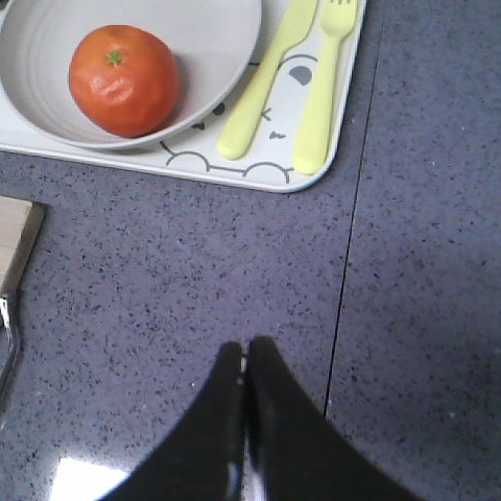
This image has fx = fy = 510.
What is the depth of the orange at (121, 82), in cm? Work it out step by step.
Physical span ~ 6.7 cm
Endpoints: (95, 122), (153, 35)
Span in pixels = sqrt((153 - 95)**2 + (122 - 35)**2) = 105 px
Distance = focal length * physical span / span in pixels = 510 * 6.7 / 105 = 32.5 cm
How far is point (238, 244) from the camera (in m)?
0.337
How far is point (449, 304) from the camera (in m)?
0.305
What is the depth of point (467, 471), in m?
0.276
